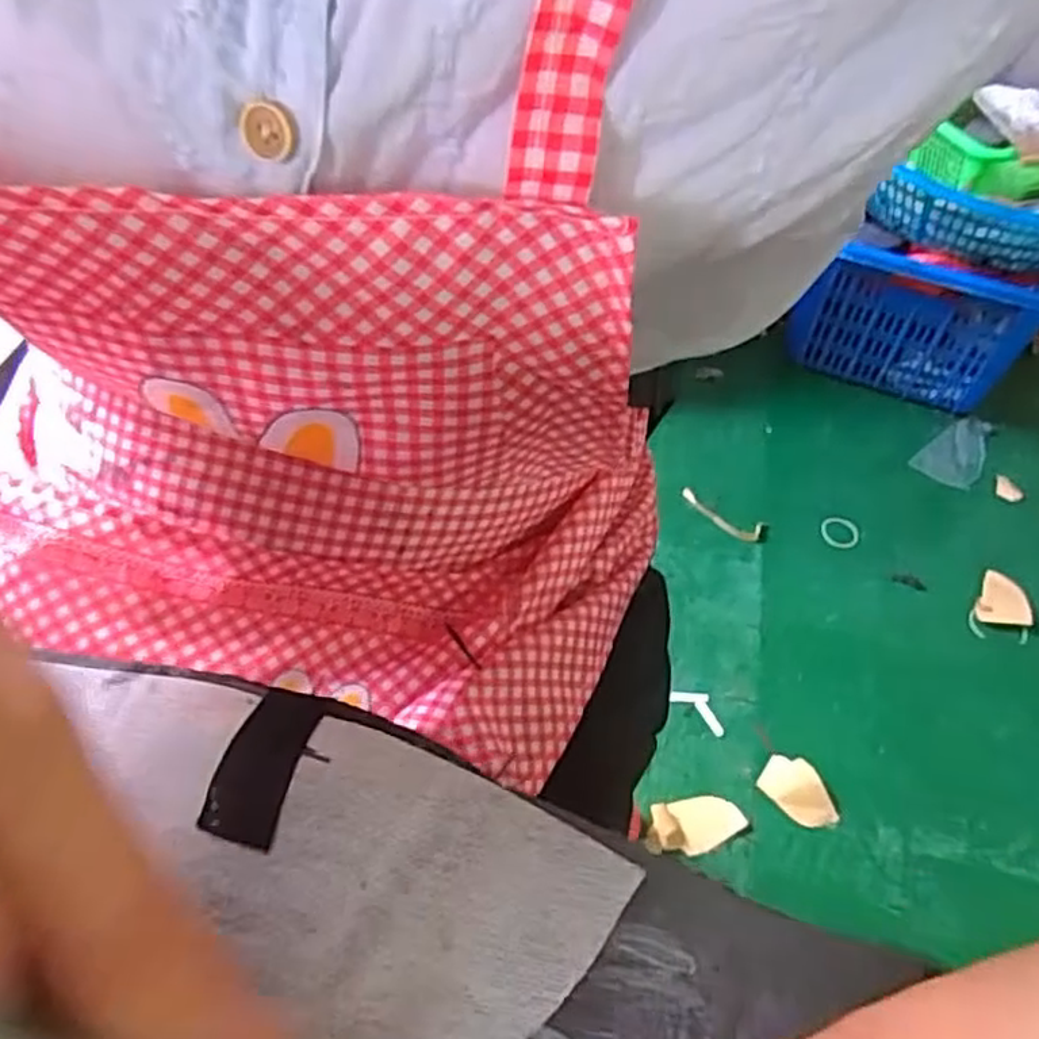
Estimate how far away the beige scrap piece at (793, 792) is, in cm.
100.3
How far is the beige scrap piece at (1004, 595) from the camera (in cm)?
120.6
